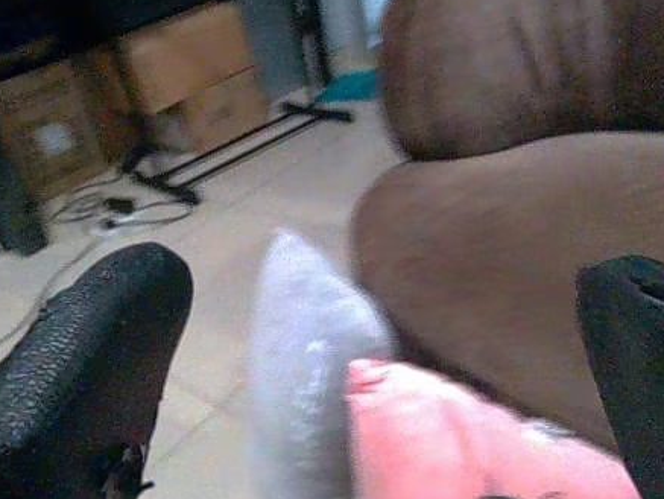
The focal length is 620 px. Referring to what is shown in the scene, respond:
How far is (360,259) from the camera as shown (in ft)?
2.33

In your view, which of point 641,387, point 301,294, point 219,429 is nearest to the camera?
point 641,387

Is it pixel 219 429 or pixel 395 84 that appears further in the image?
pixel 219 429

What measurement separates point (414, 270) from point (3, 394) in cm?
58.1

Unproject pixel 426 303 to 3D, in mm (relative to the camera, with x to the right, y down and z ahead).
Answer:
(91, 52, 602)

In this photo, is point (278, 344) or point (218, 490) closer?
point (278, 344)

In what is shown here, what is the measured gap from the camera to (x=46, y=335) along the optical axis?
68 millimetres

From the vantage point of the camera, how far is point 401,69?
80.5 centimetres

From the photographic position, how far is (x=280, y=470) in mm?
653

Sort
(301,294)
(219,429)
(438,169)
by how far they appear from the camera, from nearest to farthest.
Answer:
(301,294), (438,169), (219,429)

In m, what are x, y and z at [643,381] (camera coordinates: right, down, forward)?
(0.041, 0.017, 0.081)

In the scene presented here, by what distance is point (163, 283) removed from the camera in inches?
3.56

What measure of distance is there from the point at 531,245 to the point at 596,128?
35.3cm

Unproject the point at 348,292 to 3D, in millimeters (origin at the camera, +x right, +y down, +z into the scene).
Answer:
(16, 44, 623)

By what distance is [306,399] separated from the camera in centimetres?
60.4

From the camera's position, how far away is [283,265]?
0.70 metres

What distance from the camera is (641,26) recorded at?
76.9cm

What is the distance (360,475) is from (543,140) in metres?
0.52

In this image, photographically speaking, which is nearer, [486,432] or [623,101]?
[486,432]

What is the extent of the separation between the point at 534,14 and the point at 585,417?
21.59 inches

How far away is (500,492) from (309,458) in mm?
221

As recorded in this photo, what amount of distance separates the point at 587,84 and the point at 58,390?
0.88 m

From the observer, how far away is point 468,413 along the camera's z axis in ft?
1.64
